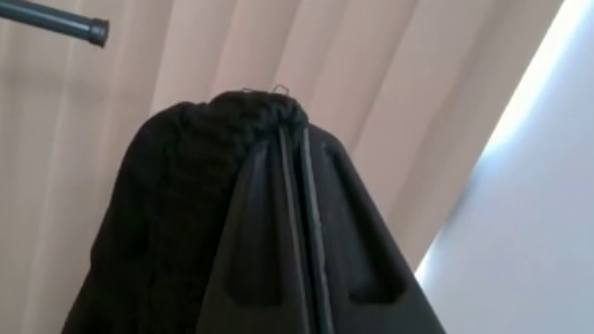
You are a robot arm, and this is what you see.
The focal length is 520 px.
How far does the camera sit from the spot at x=186, y=44, in inches?
Answer:
33
Could you tell me how far apart the spot at x=55, y=171 and the spot at x=347, y=73 really are, in inches?
Answer:
22
Length of the straight line joining the spot at x=493, y=226 and the spot at x=186, y=44, in inches?
Answer:
25
